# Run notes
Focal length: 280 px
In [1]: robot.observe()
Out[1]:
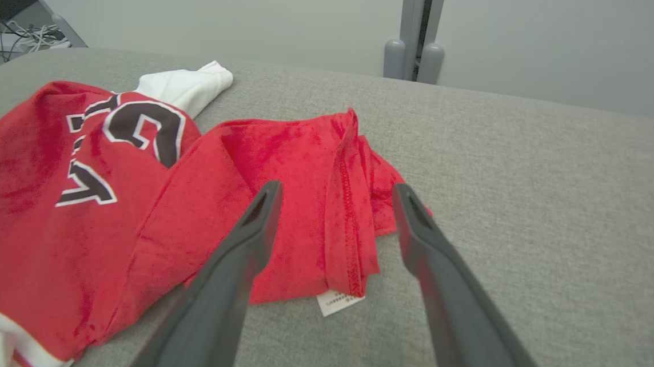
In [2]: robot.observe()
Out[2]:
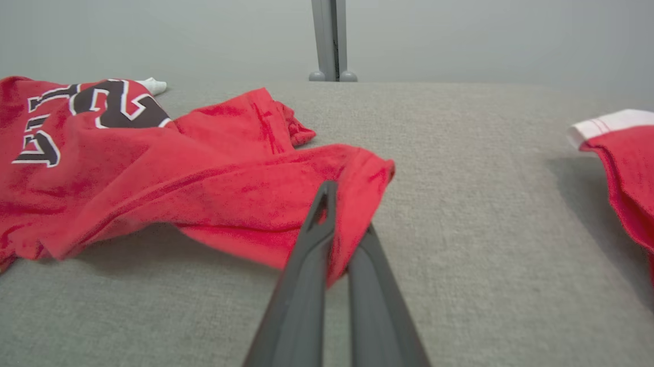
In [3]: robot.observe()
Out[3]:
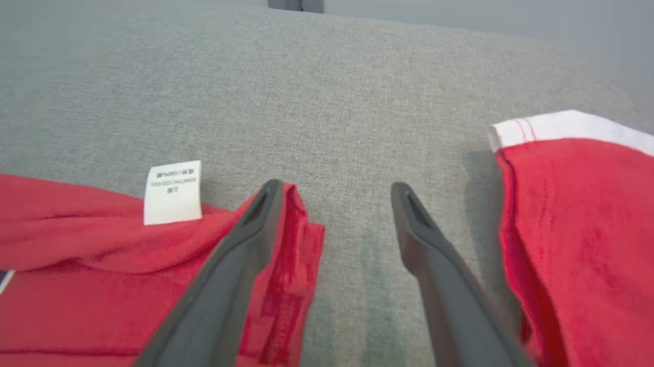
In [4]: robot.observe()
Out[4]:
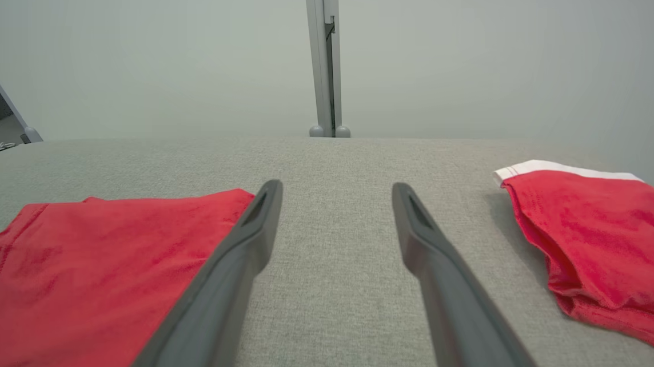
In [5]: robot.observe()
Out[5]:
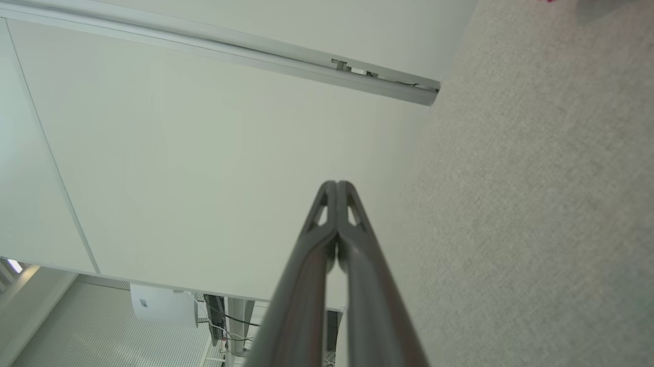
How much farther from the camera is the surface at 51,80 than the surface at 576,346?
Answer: 54.6 cm.
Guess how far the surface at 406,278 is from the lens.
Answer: 33.3 cm.
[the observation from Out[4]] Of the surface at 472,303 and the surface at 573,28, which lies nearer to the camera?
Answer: The surface at 472,303.
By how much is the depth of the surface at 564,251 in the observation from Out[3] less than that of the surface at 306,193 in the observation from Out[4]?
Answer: 20.0 cm.
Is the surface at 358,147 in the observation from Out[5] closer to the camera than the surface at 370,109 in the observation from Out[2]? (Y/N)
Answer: N.
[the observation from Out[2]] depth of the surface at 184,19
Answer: 59.5 cm.
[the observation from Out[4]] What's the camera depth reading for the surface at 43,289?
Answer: 21.2 cm.
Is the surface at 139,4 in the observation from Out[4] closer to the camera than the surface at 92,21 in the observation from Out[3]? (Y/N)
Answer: N.
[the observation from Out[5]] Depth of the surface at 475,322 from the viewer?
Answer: 20.5 cm.
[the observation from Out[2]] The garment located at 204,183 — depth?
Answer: 13.9 cm.
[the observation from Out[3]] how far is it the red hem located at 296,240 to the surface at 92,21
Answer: 30.9 cm.
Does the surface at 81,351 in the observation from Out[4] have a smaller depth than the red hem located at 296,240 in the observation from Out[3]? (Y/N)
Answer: N.
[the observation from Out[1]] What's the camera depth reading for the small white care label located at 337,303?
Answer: 15.8 cm.
